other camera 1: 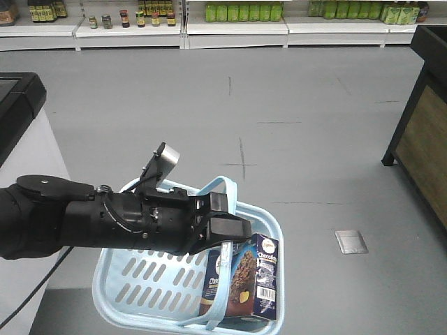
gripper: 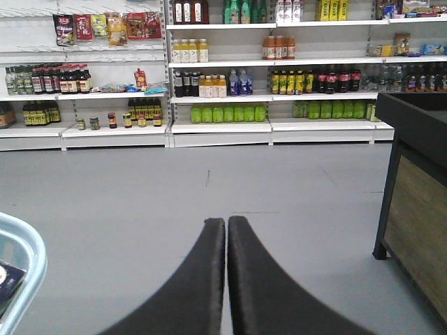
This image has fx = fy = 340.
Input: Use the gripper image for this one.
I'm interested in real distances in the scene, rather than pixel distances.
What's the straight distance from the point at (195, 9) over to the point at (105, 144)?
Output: approximately 140 centimetres
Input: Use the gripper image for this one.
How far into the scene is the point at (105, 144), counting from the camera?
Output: approximately 313 centimetres
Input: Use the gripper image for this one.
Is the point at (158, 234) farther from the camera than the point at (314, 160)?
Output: no
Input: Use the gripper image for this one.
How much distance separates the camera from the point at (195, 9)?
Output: approximately 283 centimetres
